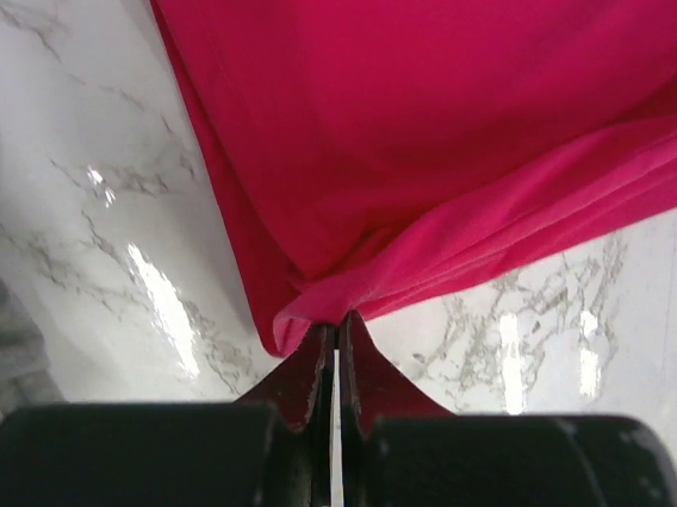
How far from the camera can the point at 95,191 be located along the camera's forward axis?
19.3 cm

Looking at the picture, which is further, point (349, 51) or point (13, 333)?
point (349, 51)

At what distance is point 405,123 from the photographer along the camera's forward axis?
230 mm

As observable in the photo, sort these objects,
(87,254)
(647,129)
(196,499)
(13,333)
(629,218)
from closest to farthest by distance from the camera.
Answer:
(196,499), (13,333), (87,254), (647,129), (629,218)

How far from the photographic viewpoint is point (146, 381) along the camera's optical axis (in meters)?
0.230

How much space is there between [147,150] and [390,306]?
0.147 metres

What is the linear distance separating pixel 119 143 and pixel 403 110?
12.9 cm

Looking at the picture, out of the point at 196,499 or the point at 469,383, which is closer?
the point at 196,499

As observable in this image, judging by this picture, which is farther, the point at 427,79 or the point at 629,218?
the point at 629,218

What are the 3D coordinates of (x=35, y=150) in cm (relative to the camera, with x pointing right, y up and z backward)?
(-11.7, 4.0, -18.0)

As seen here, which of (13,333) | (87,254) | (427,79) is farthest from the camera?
(427,79)

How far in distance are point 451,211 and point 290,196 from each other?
8.2cm

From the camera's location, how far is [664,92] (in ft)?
0.871

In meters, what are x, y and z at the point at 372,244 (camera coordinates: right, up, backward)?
(0.017, 0.004, -0.230)

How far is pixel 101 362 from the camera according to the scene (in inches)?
8.60

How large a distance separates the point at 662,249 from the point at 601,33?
0.579ft

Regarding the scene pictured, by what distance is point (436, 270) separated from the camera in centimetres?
24.4

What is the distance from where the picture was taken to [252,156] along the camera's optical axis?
0.208 metres

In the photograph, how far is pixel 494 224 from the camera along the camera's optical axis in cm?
24.3

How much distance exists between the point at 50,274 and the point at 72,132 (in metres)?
0.061

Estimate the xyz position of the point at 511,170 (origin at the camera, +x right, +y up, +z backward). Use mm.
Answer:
(94, 45, -252)

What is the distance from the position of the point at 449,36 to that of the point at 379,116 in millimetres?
51

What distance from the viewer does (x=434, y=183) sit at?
0.790 feet
